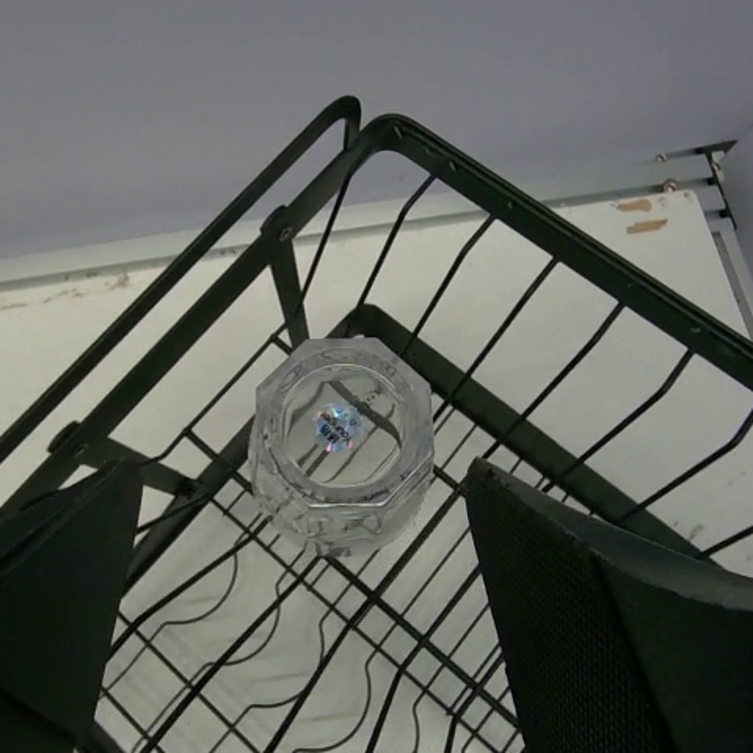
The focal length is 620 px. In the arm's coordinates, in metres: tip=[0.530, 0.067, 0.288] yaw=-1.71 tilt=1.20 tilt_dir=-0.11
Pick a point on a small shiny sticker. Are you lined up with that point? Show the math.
Small shiny sticker: pixel (339, 422)
Spot straight below the gripper: (301, 467)
Offset right in the picture: about 0.010 m
Offset up in the picture: about 0.010 m
Picture right, in the arm's axes = (cos(yaw), sin(yaw)) = (cos(-1.71), sin(-1.71)) = (-0.139, -0.990)
Picture up, in the arm's axes = (-sin(yaw), cos(yaw)) = (0.990, -0.139)
Move = offset right * picture right + offset up * picture up = 0.010 * (-0.139, -0.990) + 0.010 * (0.990, -0.139) = (0.009, -0.011) m
Goal = tip + move = (0.530, 0.067) + (0.009, -0.011) = (0.539, 0.056) m
Length of the move = sqrt(0.009^2 + (-0.011)^2) = 0.014 m
Lined up (within 0.02 m)? 0.014 < 0.02, so yes
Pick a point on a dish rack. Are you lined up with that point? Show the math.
Dish rack: pixel (254, 643)
Spot straight below the gripper: (301, 467)
Offset right in the picture: about -0.045 m
Offset up in the picture: about -0.060 m
Picture right, in the arm's axes = (cos(yaw), sin(yaw)) = (cos(-1.71), sin(-1.71)) = (-0.139, -0.990)
Picture up, in the arm's axes = (-sin(yaw), cos(yaw)) = (0.990, -0.139)
Move = offset right * picture right + offset up * picture up = -0.045 * (-0.139, -0.990) + (-0.060) * (0.990, -0.139) = (-0.053, 0.053) m
Goal = tip + move = (0.530, 0.067) + (-0.053, 0.053) = (0.477, 0.120) m
Length of the move = sqrt((-0.053)^2 + 0.053^2) = 0.075 m
Lined up (within 0.02 m)? 0.075 >= 0.02, so no
